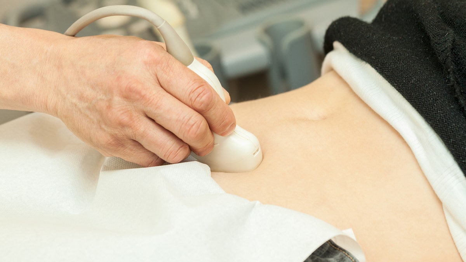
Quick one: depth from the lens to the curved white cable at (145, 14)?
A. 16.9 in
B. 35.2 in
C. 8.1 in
A
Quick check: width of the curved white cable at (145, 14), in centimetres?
0.7 cm
